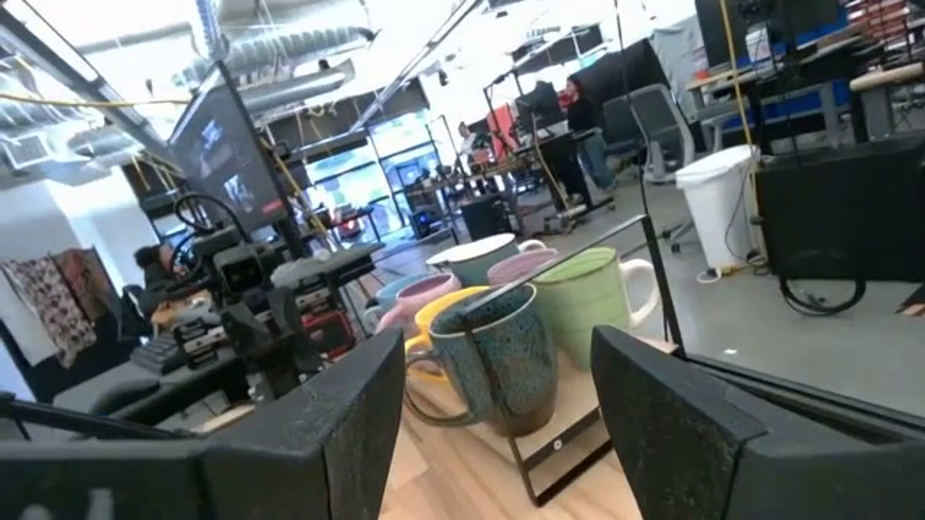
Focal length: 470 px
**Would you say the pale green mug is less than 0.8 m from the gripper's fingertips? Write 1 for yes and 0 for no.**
1

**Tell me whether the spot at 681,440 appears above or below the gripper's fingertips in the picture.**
below

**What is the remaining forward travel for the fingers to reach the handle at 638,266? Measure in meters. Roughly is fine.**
approximately 0.34 m

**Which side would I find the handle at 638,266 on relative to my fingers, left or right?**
right

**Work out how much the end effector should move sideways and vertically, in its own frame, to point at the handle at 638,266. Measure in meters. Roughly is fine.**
0.16 m right, 0.11 m down

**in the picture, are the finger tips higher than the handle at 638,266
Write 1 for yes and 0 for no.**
0

